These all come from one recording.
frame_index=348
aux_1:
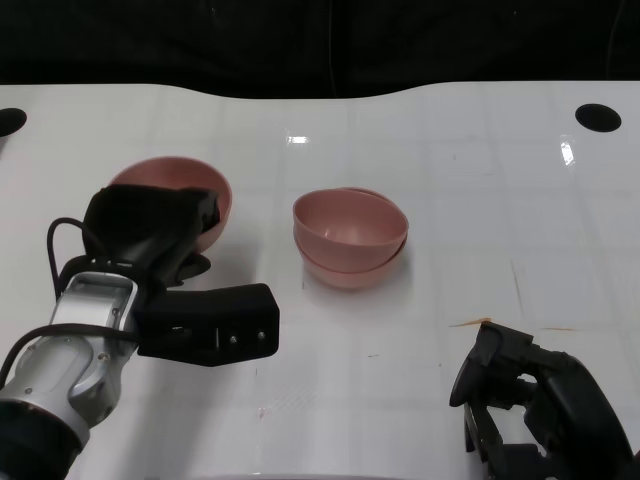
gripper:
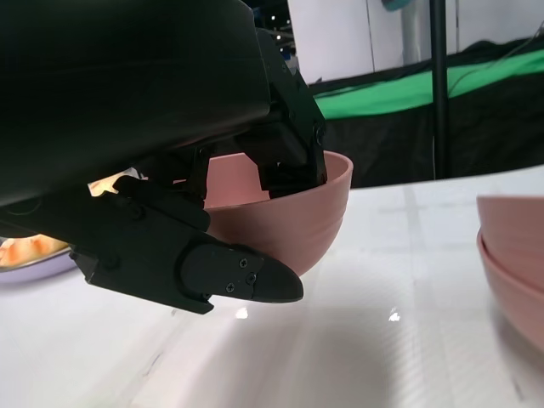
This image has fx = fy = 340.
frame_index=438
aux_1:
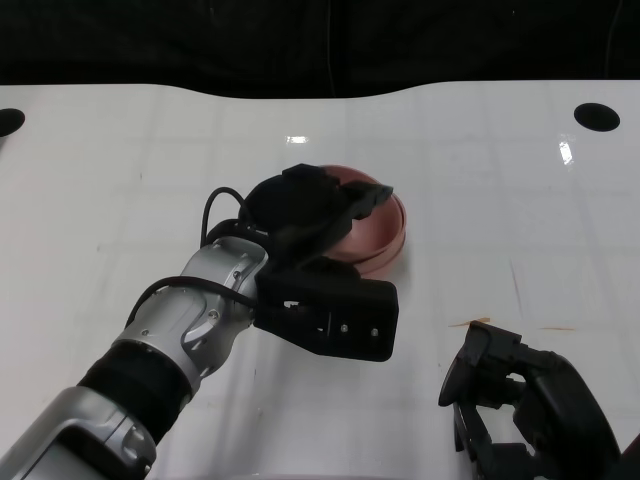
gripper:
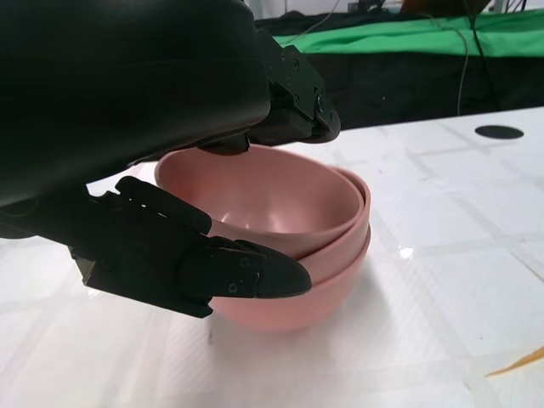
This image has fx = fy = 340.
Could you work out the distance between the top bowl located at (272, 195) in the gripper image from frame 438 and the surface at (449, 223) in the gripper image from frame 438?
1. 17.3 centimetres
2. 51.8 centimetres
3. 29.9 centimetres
1. 17.3 centimetres
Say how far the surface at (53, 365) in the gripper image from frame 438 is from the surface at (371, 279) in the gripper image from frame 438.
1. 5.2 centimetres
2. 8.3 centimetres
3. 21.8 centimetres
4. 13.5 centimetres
3. 21.8 centimetres
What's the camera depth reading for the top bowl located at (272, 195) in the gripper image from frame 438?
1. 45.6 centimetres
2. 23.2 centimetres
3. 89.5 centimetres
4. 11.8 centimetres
2. 23.2 centimetres
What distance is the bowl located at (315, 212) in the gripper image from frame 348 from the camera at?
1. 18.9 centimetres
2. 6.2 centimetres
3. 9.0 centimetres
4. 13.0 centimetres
4. 13.0 centimetres
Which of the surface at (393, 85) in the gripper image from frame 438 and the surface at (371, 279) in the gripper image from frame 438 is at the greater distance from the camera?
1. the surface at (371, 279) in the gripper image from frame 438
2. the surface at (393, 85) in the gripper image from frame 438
2. the surface at (393, 85) in the gripper image from frame 438
